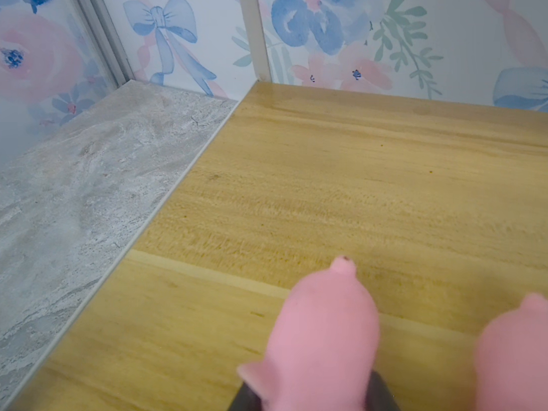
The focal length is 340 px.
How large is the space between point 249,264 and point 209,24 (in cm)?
47.6

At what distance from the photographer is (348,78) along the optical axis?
1.487ft

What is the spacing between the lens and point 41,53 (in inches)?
22.32

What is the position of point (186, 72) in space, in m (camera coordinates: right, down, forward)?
(-0.145, -0.216, 0.599)

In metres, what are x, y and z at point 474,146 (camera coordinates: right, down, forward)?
(0.104, -0.029, 0.163)

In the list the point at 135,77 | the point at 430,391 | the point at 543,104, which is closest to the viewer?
the point at 430,391

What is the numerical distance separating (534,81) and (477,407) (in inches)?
15.55

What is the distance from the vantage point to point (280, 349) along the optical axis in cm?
8.9

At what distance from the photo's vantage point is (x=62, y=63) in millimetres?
595

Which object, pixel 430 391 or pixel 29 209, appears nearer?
pixel 430 391

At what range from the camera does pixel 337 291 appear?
0.300 feet

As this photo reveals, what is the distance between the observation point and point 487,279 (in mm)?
116

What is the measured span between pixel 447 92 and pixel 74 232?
46.1 centimetres

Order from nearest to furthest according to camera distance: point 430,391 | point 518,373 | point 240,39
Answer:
point 518,373 < point 430,391 < point 240,39

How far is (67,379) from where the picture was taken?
11.8 cm

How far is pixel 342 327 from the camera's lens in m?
0.086

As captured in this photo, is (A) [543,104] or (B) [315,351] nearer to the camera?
(B) [315,351]

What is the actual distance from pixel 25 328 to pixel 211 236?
276mm

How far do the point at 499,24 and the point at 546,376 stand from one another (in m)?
0.379

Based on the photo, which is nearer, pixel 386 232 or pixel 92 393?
pixel 92 393

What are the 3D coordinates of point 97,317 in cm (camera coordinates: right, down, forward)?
(-6.2, 3.8, 13.2)

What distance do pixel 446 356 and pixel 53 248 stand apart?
0.402m

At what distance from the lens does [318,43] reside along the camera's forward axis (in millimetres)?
445
